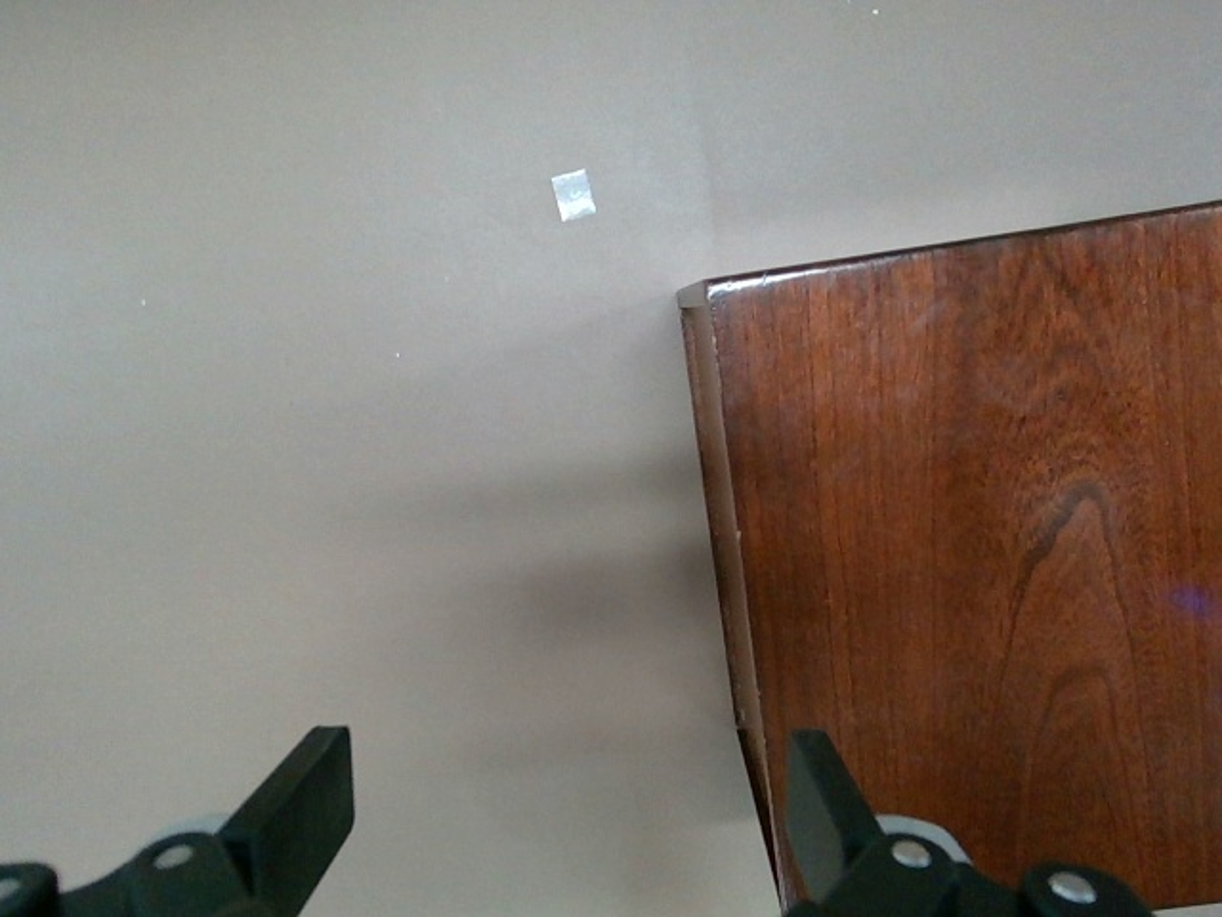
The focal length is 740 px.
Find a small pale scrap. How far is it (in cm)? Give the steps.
Position in the image: (575, 199)
Edge pixels: (568, 175), (579, 219)
Span in pixels = √((579 - 568)² + (219 - 175)²) = 45 px
Actual span ≈ 3.0 cm
Distance from the camera = focal length · actual span / span in pixels = 740 · 3.0 / 45 = 49.3 cm
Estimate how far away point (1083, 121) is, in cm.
49.1
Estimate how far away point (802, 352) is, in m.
0.318
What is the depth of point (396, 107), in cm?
49.3
